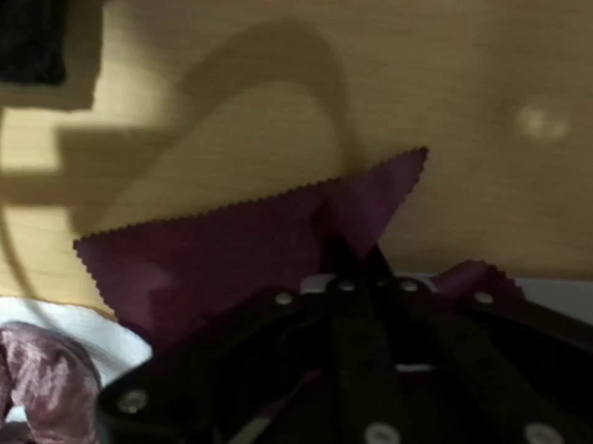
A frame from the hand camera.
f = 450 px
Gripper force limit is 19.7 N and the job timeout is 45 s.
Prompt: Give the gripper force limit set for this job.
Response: 19.7 N

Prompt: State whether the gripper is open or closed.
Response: The gripper looks closed, with its tips together at the maroon cloth.

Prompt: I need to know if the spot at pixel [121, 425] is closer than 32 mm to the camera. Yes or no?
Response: no

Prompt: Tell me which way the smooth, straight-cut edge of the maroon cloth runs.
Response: The maroon cloth's visible edges are not smooth; they are cut in a zigzag pattern.

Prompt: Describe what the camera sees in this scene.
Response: A dark gripper reaches in from the bottom of the view over a maroon cloth with zigzag-cut edges, which lies on a light wood-grain surface. A crumpled, shiny pink fabric item sits at the lower left near something white, and a dark object is at the upper left. Shadows fall across the surface.

